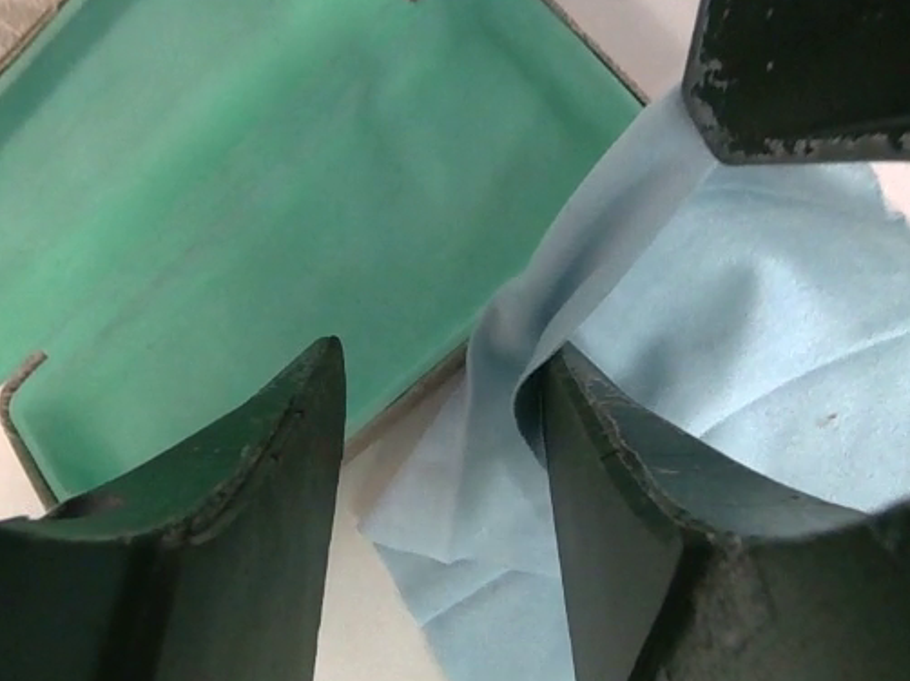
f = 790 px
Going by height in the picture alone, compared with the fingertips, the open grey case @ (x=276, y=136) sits higher.
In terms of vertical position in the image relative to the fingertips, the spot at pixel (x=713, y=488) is further down.
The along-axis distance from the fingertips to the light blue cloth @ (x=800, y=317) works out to 0.3 in.
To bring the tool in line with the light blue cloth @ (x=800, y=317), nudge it right.
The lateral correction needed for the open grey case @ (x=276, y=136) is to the left.
